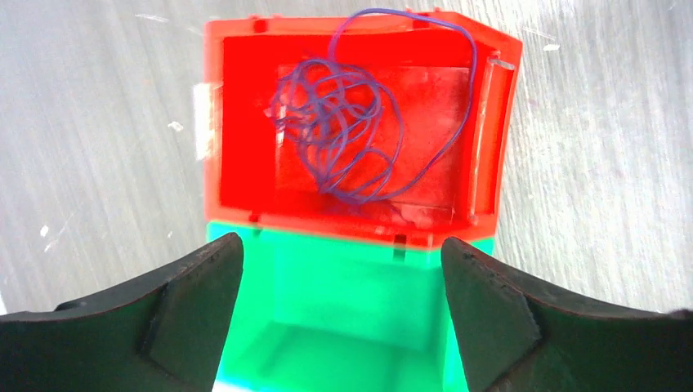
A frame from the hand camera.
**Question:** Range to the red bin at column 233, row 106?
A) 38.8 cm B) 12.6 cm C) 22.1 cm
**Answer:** C) 22.1 cm

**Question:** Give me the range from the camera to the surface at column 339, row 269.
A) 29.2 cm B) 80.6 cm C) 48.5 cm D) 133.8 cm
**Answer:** A) 29.2 cm

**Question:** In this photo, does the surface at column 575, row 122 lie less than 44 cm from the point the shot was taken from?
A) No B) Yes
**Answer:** B) Yes

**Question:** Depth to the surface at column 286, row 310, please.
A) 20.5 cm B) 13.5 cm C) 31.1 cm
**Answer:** C) 31.1 cm

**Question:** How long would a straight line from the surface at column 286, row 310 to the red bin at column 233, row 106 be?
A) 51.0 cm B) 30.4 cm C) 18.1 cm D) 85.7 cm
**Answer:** C) 18.1 cm

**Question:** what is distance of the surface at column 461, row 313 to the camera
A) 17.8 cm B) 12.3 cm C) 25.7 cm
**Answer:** B) 12.3 cm

